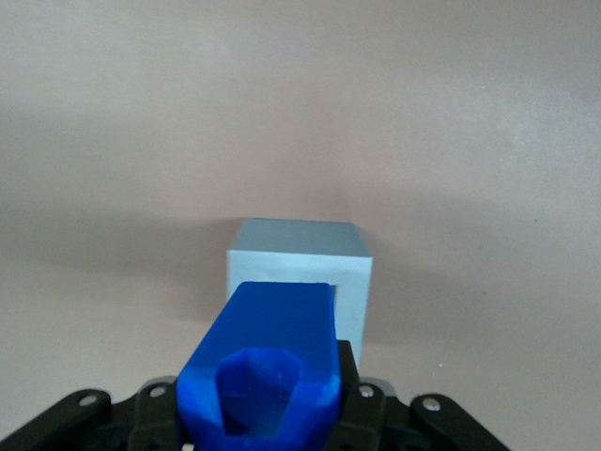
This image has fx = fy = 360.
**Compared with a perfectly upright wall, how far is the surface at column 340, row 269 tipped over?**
88°

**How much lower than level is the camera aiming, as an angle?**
74°

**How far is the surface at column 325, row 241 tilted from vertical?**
0°

